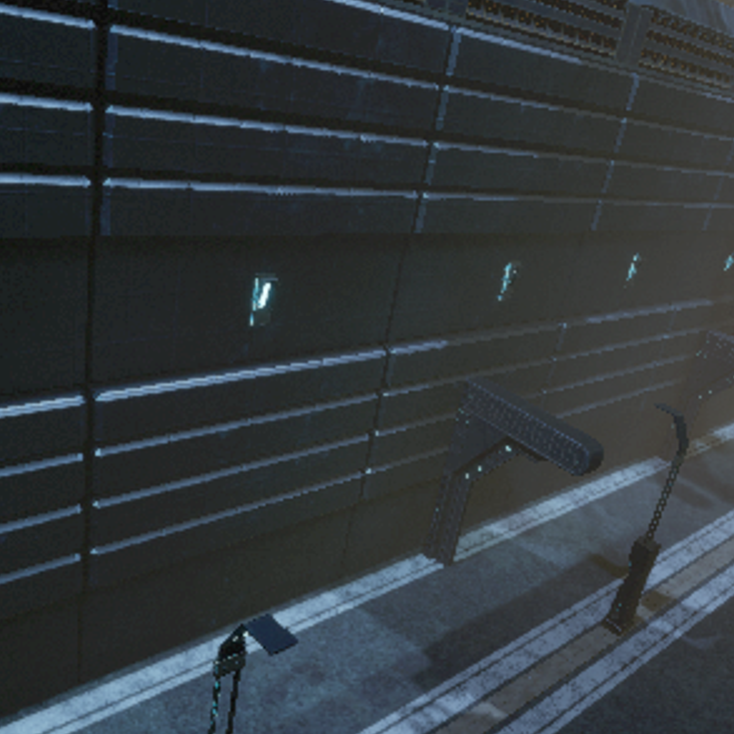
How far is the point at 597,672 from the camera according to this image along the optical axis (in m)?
16.9

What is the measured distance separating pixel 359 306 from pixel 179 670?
304 inches

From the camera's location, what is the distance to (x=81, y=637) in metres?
14.4

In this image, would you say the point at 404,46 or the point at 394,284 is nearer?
the point at 404,46

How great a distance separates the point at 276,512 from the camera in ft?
52.2

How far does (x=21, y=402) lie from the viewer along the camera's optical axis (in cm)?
1183

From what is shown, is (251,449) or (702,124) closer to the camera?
(251,449)

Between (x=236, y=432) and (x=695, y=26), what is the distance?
15.0 metres

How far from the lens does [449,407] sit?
18.3 m

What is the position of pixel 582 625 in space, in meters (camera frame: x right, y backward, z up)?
(5.22, -18.41, -6.22)

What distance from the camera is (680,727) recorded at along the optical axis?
51.6 feet

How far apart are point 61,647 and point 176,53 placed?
9762 mm

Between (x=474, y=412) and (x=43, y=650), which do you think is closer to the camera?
(x=43, y=650)

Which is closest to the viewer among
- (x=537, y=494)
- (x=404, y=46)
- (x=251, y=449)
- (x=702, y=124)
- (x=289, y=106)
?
(x=289, y=106)

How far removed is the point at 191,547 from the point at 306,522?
2.88 m

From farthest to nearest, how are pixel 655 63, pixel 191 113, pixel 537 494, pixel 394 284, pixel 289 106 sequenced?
pixel 537 494
pixel 655 63
pixel 394 284
pixel 289 106
pixel 191 113

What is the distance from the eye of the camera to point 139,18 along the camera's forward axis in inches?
421

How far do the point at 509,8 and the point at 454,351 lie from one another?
6840 mm

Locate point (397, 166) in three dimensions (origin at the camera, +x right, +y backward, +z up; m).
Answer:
(0.61, -14.33, 3.47)

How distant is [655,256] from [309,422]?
12176 millimetres

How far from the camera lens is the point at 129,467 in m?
13.2

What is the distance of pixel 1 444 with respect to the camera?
1169cm

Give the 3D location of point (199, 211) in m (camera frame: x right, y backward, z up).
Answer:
(-2.37, -12.22, 2.22)
